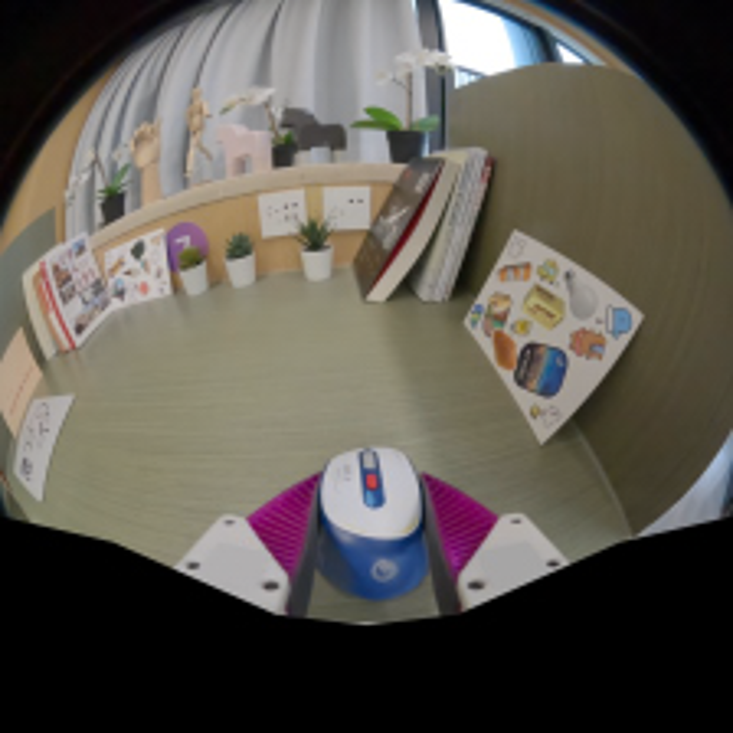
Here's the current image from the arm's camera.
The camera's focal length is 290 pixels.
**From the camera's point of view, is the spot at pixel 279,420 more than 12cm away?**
yep

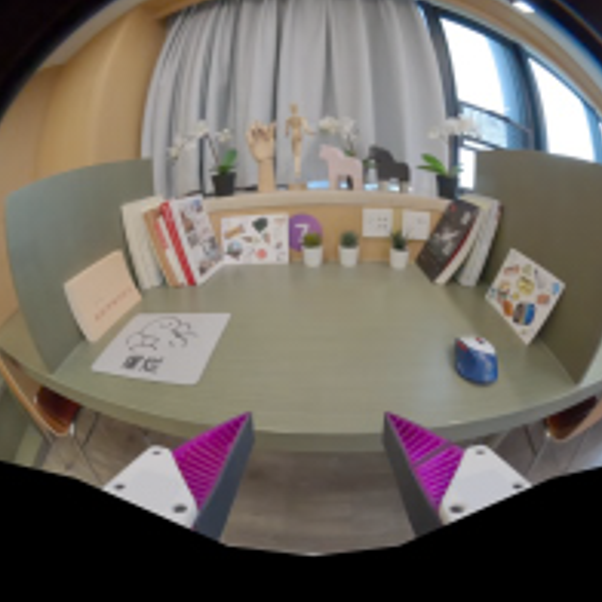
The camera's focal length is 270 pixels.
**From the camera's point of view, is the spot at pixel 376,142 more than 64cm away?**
yep

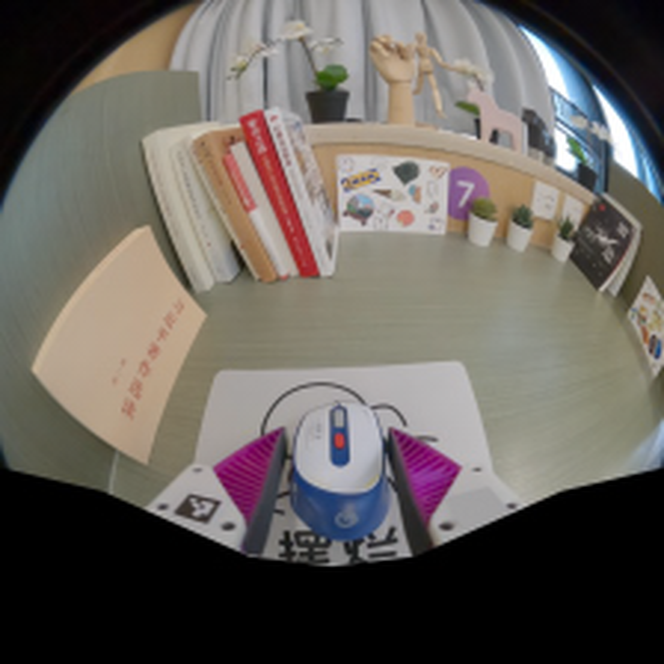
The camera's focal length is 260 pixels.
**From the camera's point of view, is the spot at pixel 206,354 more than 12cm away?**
yep

